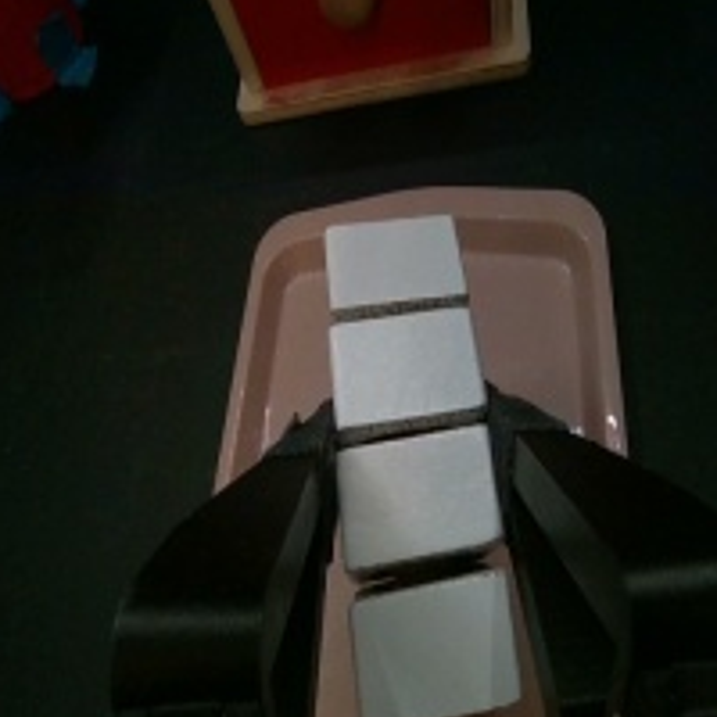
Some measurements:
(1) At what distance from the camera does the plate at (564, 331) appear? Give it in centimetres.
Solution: That's 21.7 centimetres.
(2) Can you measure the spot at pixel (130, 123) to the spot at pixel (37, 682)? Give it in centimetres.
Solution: Straight line: 21.5 centimetres.
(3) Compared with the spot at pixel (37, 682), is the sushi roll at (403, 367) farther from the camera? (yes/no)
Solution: No
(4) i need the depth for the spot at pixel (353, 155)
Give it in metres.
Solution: About 0.273 metres from the camera.
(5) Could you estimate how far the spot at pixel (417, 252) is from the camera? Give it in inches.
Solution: Looks like 5.5 inches.
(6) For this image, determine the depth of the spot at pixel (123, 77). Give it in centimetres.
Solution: The depth is 33.5 centimetres.
